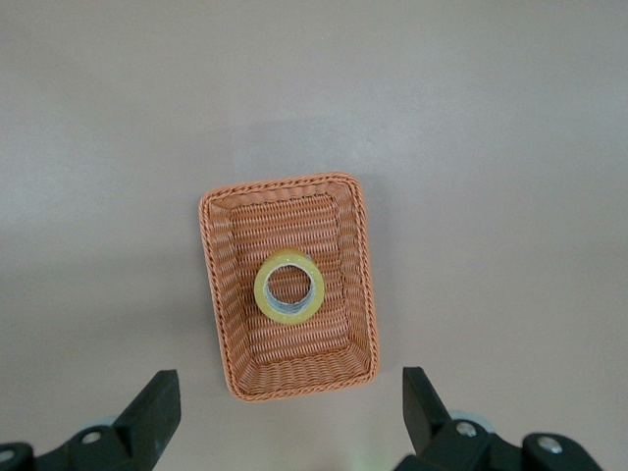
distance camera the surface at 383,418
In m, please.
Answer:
~0.673 m
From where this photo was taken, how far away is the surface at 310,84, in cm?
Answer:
~59.1 cm
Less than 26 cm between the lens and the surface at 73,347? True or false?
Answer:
false
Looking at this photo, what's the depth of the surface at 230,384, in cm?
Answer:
~57.9 cm
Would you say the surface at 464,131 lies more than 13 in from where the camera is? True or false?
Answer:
true
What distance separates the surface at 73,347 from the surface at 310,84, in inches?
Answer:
~22.7 in
